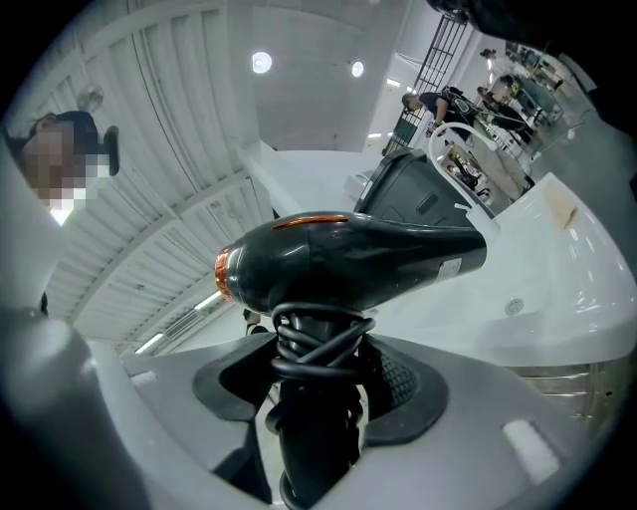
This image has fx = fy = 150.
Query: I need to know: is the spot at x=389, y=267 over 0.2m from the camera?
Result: no
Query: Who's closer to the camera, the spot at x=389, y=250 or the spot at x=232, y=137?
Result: the spot at x=389, y=250
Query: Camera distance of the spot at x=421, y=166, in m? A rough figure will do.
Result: about 0.6m
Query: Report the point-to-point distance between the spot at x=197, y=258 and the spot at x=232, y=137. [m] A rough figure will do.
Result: about 2.1m
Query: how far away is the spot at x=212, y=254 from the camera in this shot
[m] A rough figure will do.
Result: about 2.5m
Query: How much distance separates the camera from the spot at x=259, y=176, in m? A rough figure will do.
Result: about 1.3m
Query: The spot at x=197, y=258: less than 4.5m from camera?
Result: yes
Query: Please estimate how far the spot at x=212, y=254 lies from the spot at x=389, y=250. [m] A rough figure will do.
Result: about 3.1m
